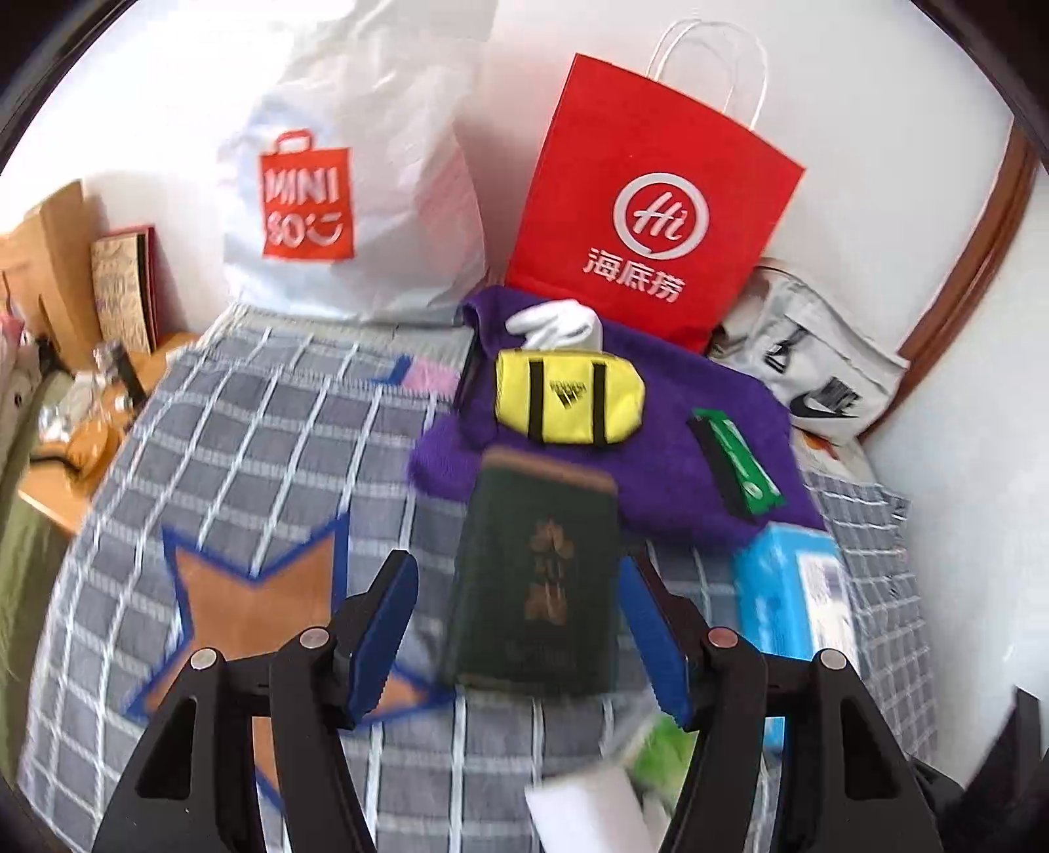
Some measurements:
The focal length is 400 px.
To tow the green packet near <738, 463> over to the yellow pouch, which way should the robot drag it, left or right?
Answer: left
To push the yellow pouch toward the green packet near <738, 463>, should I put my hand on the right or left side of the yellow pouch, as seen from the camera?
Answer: left
